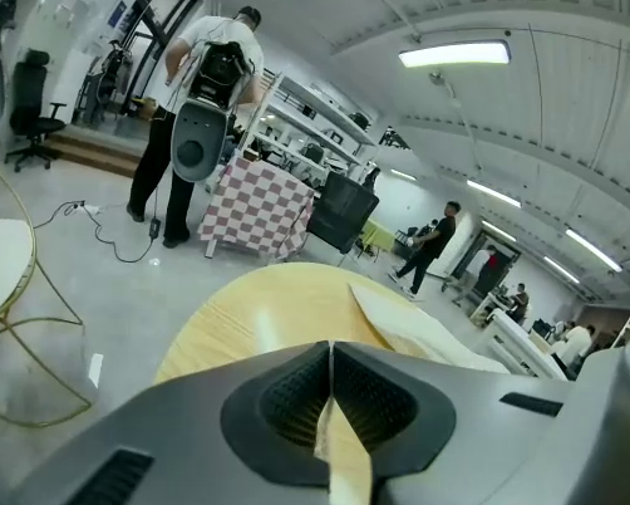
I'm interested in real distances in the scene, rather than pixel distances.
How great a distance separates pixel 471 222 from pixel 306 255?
5.342 meters

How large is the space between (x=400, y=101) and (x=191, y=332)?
14.280ft

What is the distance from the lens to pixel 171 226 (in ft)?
4.106

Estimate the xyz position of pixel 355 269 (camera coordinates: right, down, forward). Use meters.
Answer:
(0.622, 0.260, 2.848)

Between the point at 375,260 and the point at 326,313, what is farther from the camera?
the point at 375,260

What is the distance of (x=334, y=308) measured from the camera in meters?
0.284

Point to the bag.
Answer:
(428,332)

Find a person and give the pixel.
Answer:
(191, 40)

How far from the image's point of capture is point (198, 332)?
14.9 centimetres

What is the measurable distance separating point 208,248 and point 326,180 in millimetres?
1109

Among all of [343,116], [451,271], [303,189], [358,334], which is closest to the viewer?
[358,334]

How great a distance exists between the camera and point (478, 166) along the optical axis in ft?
9.943

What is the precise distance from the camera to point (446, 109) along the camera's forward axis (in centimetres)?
226.5

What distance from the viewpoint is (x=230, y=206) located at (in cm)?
122.8

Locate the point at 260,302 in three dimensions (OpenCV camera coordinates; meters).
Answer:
(-0.066, 0.060, 0.223)

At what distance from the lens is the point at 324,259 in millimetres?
2520

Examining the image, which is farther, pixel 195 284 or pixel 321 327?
pixel 195 284

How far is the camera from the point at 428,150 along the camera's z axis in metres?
3.933

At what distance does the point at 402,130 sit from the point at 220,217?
4.247 meters
